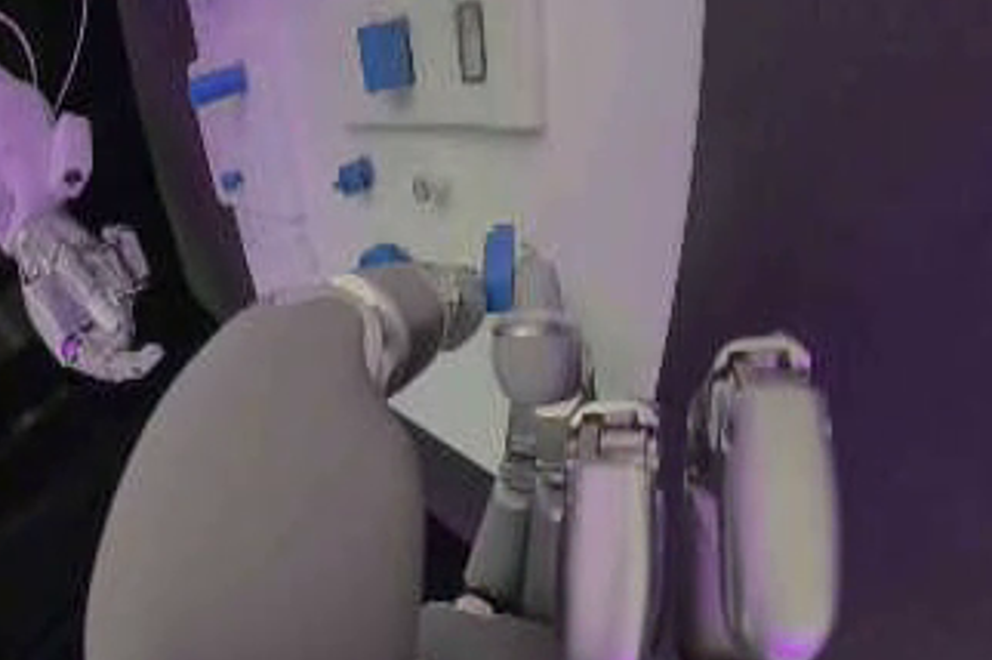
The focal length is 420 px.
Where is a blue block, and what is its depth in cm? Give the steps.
Pixel: (383, 44)
Endpoints: (382, 24), (391, 91)
Size in pixels = √((391 − 382)² + (91 − 24)²) = 68 px
Real size ≈ 2.1 cm
Distance from the camera = focal length × real size / size in pixels = 420 × 2.1 / 68 = 13.0 cm
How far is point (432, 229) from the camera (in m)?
0.192
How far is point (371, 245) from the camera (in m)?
0.230
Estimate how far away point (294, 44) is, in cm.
19.8
